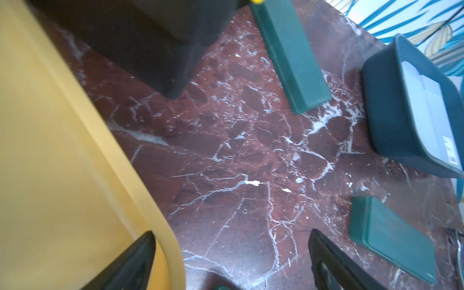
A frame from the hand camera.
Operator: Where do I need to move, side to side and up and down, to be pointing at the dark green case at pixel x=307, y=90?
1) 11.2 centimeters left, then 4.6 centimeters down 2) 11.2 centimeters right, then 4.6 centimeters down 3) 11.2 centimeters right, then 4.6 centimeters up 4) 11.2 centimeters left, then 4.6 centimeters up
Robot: 3)
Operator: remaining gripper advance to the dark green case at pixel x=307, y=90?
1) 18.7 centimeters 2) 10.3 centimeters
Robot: 1)
